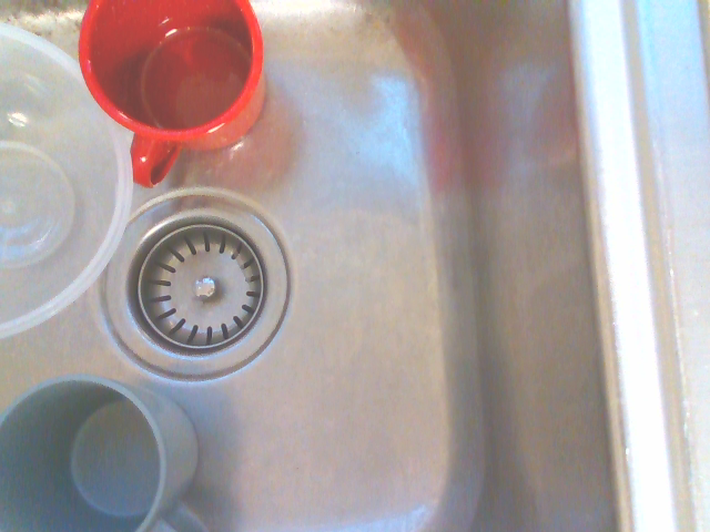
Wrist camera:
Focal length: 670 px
> At what distance from the camera does the basin floor at (366, 333) appear? In meters, please.
0.395
> need distance the spot at (103, 327) to the round drain at (203, 286)
In meters, please.
0.062
> Work out which of the round drain at (203, 286) and the spot at (533, 48) is closer to the camera.
spot at (533, 48)
> What's the range from the camera to the spot at (9, 507)? In meters, please.
0.329
> What is the depth separation between the spot at (679, 392) and the spot at (357, 426), the farther of the two? In meters, please.
0.185
> What's the distance to the spot at (426, 302) from the camera position? In meters, please.
0.396
> From this vantage point, how far off is the spot at (103, 327)? In meters, please.
0.397
